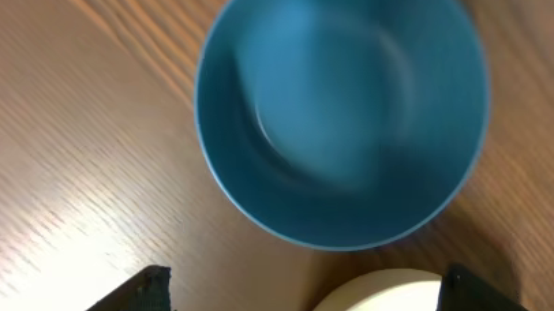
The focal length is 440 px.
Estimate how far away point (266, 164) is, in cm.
29.7
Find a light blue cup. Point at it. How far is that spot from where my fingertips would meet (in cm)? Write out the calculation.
Where the fingertips would meet: pixel (291, 287), depth ~ 9.5 cm
Light blue cup: pixel (341, 86), depth ~ 30.7 cm
Ahead = object depth - fingertip depth = 30.7 - 9.5 = 21.2 cm
Right of the fingertips ~ 3.3 cm
Down from the fingertips ~ -6.4 cm
Distance = sqrt(ahead**2 + right**2 + down**2) = sqrt(21.2**2 + 3.3**2 + (-6.4)**2) = 22.4 cm
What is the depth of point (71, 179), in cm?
28.1
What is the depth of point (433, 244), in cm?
32.9
